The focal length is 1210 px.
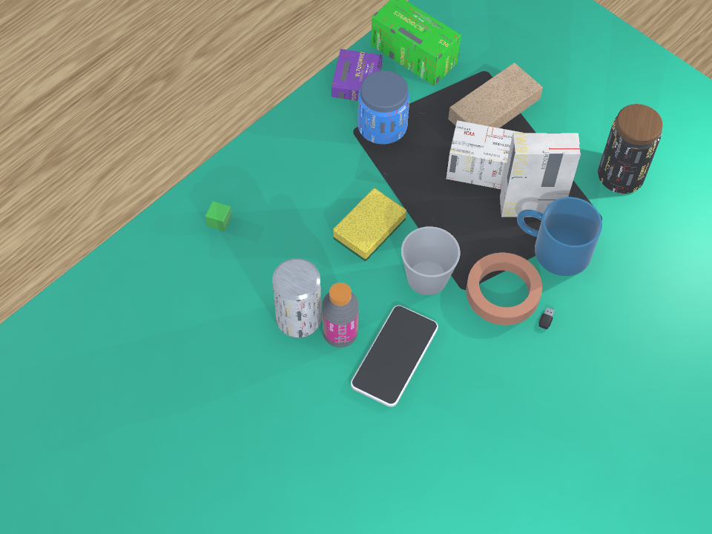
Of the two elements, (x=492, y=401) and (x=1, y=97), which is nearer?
(x=492, y=401)

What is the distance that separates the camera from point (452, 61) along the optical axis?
2.000 metres

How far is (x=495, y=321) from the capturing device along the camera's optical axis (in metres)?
1.768

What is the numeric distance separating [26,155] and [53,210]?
0.177 meters

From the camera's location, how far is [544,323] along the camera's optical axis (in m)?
1.767

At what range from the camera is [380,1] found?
317.6 cm

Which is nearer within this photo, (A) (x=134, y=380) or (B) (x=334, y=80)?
(A) (x=134, y=380)

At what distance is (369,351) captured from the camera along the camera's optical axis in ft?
5.712

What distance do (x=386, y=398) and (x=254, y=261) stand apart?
300 millimetres

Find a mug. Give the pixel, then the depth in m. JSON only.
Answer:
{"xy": [567, 229], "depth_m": 1.853}

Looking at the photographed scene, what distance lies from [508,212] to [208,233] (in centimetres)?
45.8

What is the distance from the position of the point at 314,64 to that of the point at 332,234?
1.304m

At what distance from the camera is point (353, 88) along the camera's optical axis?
1957mm

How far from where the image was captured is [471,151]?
1840 millimetres

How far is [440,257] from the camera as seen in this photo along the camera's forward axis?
5.927ft

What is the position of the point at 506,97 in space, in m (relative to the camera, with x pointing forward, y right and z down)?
(1.943, 0.242, -0.271)

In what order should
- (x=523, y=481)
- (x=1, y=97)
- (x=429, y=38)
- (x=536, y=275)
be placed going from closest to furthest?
(x=523, y=481), (x=536, y=275), (x=429, y=38), (x=1, y=97)

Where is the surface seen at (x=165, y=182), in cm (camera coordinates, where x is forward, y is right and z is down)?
(288.2, -45.2, -20.2)
